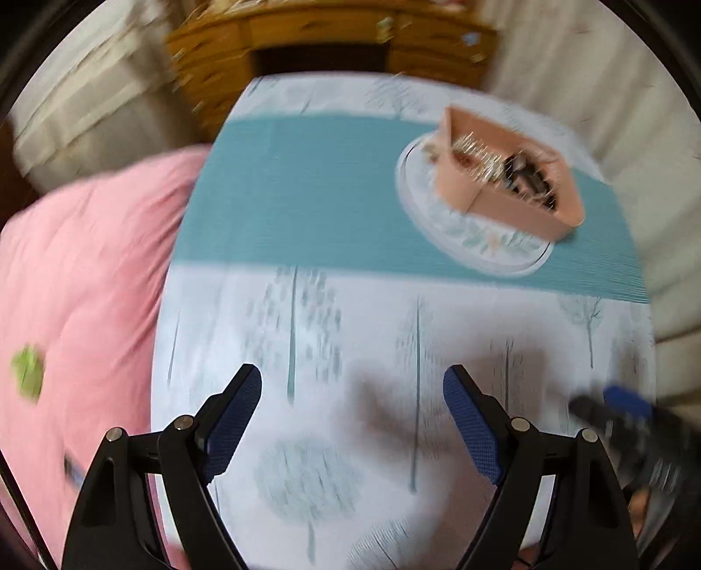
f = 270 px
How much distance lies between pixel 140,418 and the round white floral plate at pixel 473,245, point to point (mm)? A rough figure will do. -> 524 millimetres
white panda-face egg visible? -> no
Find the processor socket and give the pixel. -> I can't spot any processor socket.
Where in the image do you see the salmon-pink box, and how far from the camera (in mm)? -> 522,205, 205 millimetres
